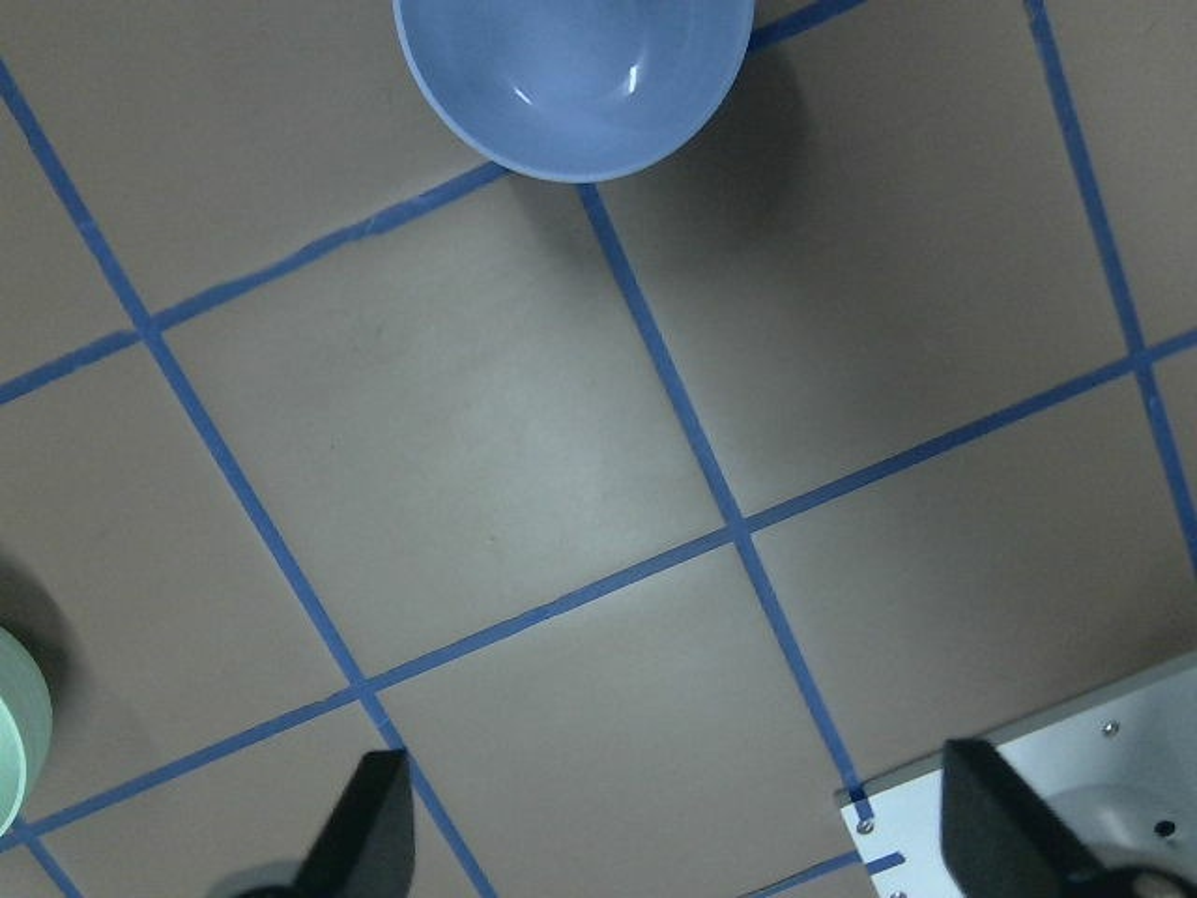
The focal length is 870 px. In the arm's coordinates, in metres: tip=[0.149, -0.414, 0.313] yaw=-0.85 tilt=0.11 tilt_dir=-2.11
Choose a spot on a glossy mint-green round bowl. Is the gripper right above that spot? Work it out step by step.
Glossy mint-green round bowl: at (23, 683)
Going straight down, the gripper lands at: (608, 427)
Gap right in the image ≈ -0.312 m
Gap up in the image ≈ -0.121 m
Image right, in the arm's axes = (cos(yaw), sin(yaw)) = (cos(-0.85), sin(-0.85)) = (0.660, -0.751)
Image up, in the arm's axes = (-sin(yaw), cos(yaw)) = (0.751, 0.660)
Move = gap right × image right + gap up × image up = -0.312 × (0.660, -0.751) + (-0.121) × (0.751, 0.660) = (-0.297, 0.154) m
Goal = tip + move = (0.149, -0.414) + (-0.297, 0.154) = (-0.148, -0.260) m
Length of the move = √((-0.297)² + 0.154²) = 0.335 m
Lined up (within 0.02 m)? 0.335 ≥ 0.02, so no
